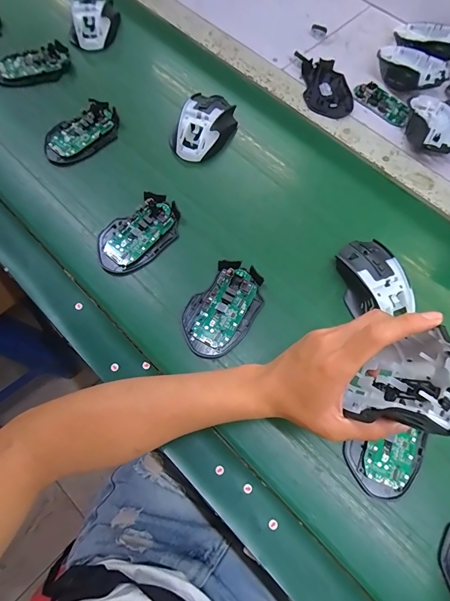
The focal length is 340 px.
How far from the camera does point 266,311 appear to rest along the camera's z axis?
0.400 metres

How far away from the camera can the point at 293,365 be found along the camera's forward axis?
291 millimetres

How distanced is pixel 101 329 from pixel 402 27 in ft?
2.201

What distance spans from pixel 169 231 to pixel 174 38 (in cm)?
37.9

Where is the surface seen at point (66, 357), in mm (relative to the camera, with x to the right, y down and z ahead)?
(-458, 165, 988)

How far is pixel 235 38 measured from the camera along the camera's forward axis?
0.572 meters

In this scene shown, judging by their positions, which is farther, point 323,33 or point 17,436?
point 323,33

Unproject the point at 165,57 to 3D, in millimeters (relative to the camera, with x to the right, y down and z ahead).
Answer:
(-94, -385, 552)

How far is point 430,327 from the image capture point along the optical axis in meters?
0.240

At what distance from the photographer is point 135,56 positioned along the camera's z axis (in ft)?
1.861

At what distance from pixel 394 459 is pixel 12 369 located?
931 mm

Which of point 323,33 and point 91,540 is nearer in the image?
point 91,540

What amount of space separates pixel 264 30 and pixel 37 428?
26.72 inches

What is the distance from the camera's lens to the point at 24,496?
267 mm

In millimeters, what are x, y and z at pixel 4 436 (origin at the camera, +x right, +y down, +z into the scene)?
(-198, 122, 305)

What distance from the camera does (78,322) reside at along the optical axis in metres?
0.397

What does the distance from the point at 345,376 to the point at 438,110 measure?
47.0cm

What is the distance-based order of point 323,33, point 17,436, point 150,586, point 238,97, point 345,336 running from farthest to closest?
point 323,33 → point 238,97 → point 150,586 → point 17,436 → point 345,336

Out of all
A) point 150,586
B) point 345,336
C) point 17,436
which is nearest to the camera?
point 345,336

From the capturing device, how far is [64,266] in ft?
1.378

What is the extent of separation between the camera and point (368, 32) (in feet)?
1.940

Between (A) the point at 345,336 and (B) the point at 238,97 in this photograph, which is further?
(B) the point at 238,97

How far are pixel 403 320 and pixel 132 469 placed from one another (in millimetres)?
465
